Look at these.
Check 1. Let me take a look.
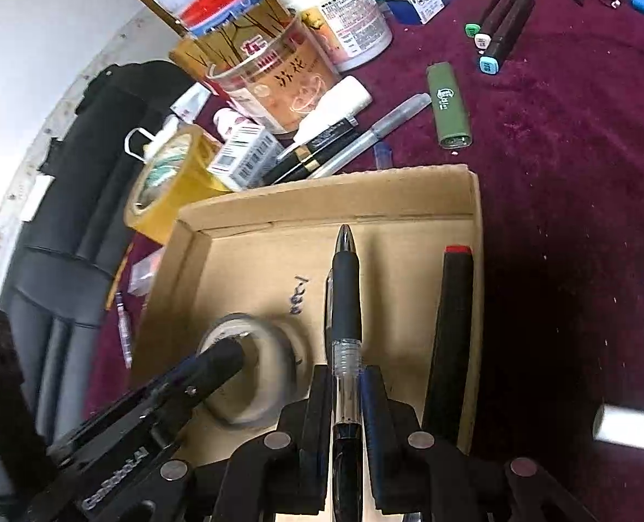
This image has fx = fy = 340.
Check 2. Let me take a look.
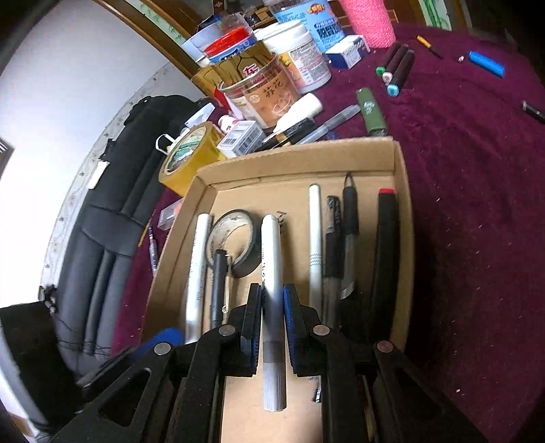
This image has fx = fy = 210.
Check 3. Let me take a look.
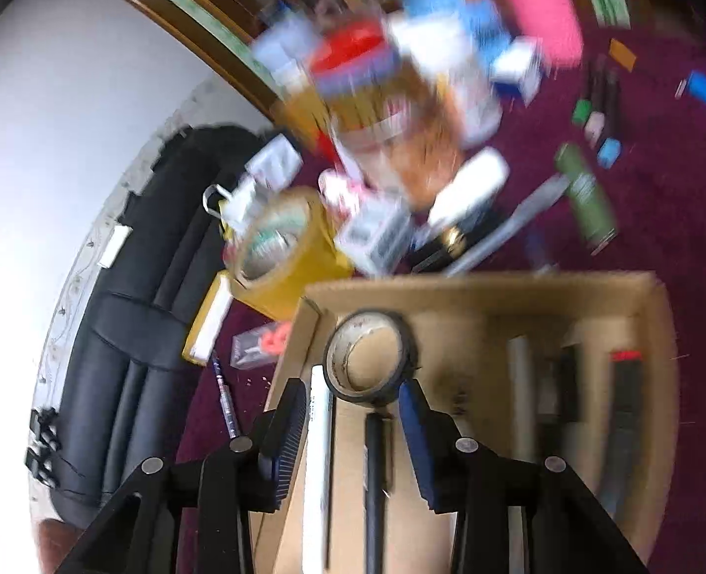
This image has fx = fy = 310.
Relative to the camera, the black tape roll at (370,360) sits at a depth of 186mm.
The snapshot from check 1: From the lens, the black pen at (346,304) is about 129mm away.
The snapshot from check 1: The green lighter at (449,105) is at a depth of 180mm.
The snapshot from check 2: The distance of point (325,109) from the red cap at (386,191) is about 147mm.
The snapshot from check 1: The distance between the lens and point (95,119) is 921mm.
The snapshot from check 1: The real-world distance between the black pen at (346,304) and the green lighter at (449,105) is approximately 142mm.
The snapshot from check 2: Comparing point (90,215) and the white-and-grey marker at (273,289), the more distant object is point (90,215).
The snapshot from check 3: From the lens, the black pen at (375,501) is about 131mm away.
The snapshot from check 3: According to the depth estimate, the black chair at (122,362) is 766mm from the camera.
